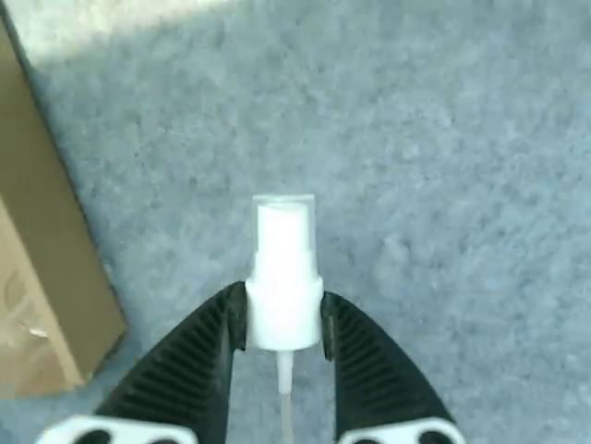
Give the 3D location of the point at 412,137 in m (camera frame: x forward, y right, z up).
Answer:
(0.157, 0.040, 0.032)

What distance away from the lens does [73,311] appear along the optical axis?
149mm

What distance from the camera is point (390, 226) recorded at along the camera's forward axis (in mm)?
167

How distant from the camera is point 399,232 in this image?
0.17m

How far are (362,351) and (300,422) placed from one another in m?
0.12

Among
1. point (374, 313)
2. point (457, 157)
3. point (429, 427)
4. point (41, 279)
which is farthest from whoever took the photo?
point (374, 313)

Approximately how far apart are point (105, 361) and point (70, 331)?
0.182ft

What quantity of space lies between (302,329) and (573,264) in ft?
0.40

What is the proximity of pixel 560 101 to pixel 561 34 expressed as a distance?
0.02m

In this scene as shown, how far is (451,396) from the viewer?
7.60 inches

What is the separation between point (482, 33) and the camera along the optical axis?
146 millimetres

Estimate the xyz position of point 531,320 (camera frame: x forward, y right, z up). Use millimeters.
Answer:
(179, 97, -42)

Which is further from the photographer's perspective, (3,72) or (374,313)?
(374,313)

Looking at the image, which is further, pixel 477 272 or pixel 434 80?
pixel 477 272

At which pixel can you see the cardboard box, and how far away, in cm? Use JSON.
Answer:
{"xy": [46, 260], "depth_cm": 14.1}

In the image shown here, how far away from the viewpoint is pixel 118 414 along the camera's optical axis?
77 mm

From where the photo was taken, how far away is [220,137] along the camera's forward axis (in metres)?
0.16

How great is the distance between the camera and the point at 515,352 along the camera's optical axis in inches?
7.26
